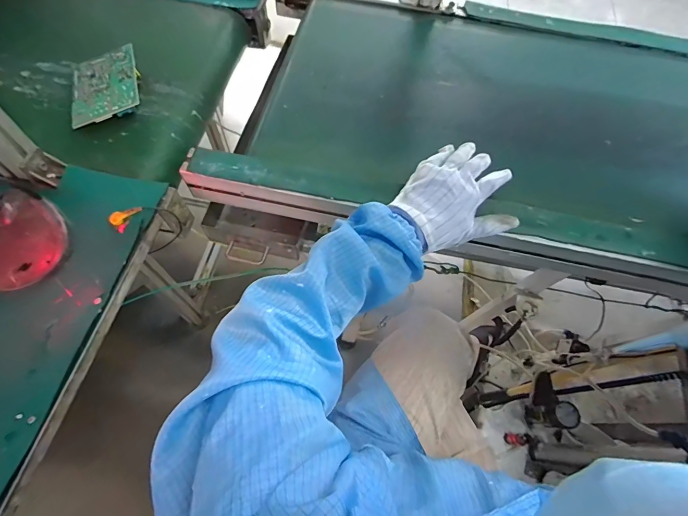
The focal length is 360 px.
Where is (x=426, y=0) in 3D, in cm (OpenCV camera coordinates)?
(14.2, -44.7, 62.8)

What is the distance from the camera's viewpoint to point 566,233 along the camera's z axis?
0.45 metres

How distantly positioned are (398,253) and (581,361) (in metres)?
0.61

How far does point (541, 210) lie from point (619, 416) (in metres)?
1.08

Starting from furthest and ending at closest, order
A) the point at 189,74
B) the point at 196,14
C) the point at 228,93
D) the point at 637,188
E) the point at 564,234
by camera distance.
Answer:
the point at 228,93, the point at 196,14, the point at 189,74, the point at 637,188, the point at 564,234

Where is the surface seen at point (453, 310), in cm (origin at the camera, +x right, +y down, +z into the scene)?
(38.3, 18.3, 126.2)

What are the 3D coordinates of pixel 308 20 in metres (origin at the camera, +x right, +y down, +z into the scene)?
(-0.064, -0.428, 0.653)

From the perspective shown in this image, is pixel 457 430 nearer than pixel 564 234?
No

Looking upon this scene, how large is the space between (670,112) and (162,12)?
85.9cm

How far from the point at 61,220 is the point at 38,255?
1.99 inches

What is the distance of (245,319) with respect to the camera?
32.3cm

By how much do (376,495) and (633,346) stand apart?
24.6cm

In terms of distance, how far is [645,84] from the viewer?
584 millimetres

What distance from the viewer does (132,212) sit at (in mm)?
449

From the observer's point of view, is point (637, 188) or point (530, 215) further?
point (637, 188)

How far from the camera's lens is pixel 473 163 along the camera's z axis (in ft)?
1.48

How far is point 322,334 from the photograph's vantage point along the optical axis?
12.99 inches

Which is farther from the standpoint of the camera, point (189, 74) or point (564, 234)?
point (189, 74)

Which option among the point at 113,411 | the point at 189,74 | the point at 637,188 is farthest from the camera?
the point at 113,411

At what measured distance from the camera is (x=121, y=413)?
125.9 cm

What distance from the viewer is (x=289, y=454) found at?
21.8 centimetres

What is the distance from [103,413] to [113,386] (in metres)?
0.09

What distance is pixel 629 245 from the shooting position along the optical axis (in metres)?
0.45
